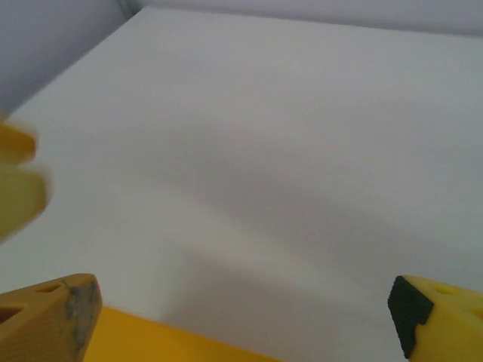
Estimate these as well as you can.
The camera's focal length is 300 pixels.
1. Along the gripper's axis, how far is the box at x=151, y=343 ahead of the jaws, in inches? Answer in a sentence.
To be level with the box at x=151, y=343, the gripper must still advance 3.9 in.
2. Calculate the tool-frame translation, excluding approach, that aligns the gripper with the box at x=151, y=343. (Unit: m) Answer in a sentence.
Aligning the claw with the box at x=151, y=343 in the end effector's frame takes 0.082 m to the left and 0.169 m down.
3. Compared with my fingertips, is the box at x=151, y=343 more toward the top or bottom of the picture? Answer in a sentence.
The box at x=151, y=343 is closer to the bottom edge than the fingertips.
